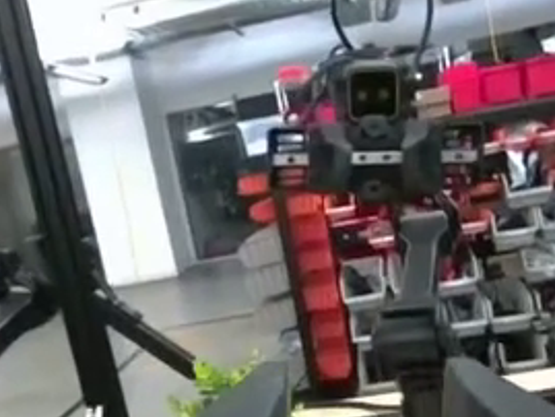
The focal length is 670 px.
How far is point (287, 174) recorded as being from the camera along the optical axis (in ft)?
1.957

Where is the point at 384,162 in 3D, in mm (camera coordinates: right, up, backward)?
(88, 37, -552)

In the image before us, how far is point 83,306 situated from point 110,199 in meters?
4.810

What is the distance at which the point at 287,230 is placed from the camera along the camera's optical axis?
2.832 metres

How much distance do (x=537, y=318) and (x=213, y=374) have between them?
1853 mm

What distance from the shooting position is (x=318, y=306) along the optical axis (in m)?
2.856

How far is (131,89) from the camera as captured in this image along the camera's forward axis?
541.0cm

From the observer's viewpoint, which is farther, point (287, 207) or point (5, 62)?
point (287, 207)

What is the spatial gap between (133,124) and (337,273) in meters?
3.128

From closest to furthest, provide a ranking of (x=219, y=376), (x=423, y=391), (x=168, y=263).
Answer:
1. (x=219, y=376)
2. (x=423, y=391)
3. (x=168, y=263)

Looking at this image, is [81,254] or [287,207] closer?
[81,254]

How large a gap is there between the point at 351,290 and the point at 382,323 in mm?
1700

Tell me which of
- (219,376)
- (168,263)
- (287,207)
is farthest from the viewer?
(168,263)

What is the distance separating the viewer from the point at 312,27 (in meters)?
5.347

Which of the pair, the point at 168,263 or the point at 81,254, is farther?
the point at 168,263

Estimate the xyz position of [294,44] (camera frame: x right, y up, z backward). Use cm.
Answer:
(13.5, 126.6, -535.5)

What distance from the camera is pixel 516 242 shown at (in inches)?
86.72

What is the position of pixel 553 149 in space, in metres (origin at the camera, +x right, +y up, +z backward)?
(0.938, 0.196, -2.258)

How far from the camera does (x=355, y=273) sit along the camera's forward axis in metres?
2.423

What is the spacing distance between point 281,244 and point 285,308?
0.298 meters

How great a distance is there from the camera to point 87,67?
5.434m

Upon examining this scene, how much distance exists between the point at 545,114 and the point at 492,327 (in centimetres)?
74.1

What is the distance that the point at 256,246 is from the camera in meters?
3.008
